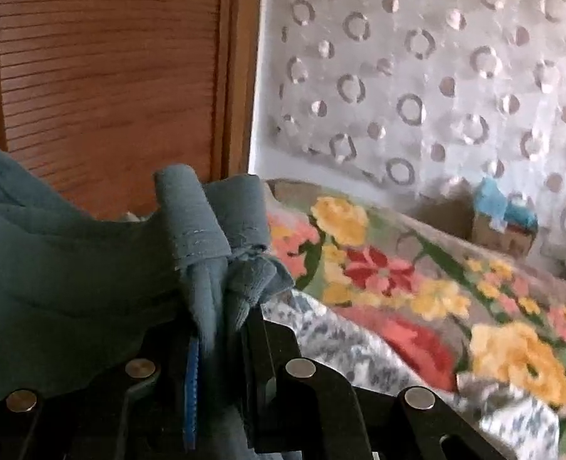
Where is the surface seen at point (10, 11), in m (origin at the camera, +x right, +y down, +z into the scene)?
(-0.465, -0.386, 0.505)

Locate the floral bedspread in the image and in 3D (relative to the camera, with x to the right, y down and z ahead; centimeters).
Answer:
(409,290), at (29.4, 14.0, 88.4)

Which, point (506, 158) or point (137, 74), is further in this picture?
point (506, 158)

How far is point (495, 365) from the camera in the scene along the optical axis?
700 mm

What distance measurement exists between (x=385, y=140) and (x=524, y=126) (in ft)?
2.23

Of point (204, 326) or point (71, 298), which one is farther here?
point (71, 298)

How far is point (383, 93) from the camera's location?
1745 millimetres

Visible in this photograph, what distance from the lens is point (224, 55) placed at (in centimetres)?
105.0

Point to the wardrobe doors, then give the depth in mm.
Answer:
[96, 9], 666 mm

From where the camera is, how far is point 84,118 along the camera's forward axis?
2.487 ft

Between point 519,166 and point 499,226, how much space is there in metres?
0.31

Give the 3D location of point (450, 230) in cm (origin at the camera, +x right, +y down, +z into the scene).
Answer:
(80.0, 1.2, 178.9)

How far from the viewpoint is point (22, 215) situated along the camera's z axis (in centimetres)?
15.1

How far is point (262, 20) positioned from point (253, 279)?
2119 mm

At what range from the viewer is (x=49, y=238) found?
14.7 centimetres

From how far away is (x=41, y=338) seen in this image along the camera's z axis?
13.2 cm

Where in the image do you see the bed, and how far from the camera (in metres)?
(503,334), 0.788 metres

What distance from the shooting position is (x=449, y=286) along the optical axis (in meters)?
0.92

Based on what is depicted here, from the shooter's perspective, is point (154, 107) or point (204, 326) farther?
point (154, 107)

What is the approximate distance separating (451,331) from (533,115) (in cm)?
119.2
